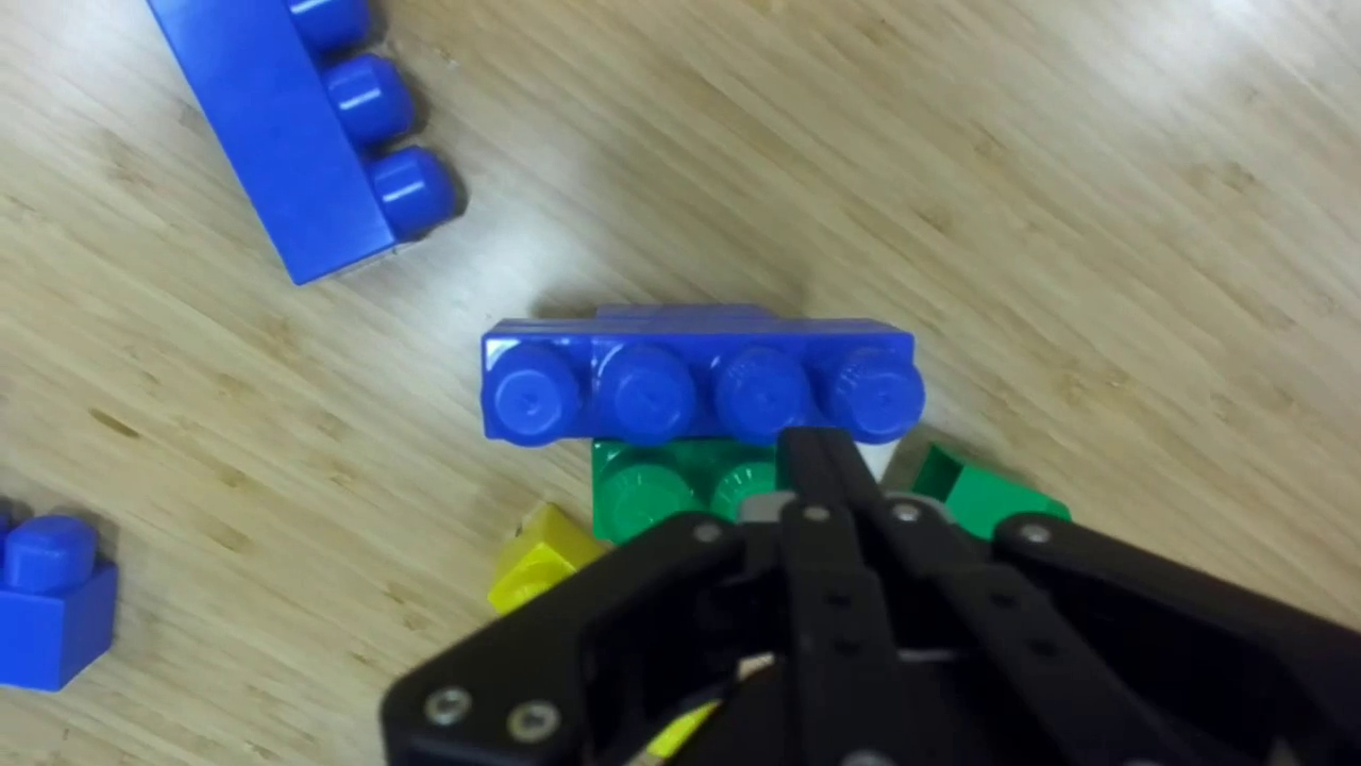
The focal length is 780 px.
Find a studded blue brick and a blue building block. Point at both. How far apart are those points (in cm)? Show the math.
Studded blue brick: pixel (59, 586), depth ≈ 27.7 cm
Blue building block: pixel (304, 113), depth ≈ 24.3 cm
Gap in the image plane ≈ 18.7 cm
Depth gap = 27.7 - 24.3 = 3.4 cm
Straight-line distance = sqrt(gap in the image plane^2 + depth gap^2) = sqrt(18.7^2 + 3.4^2) = 19.0 cm
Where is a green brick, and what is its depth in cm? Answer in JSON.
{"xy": [654, 482], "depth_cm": 21.2}
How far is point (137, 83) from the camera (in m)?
0.27
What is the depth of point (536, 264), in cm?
29.1
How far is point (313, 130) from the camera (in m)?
0.24
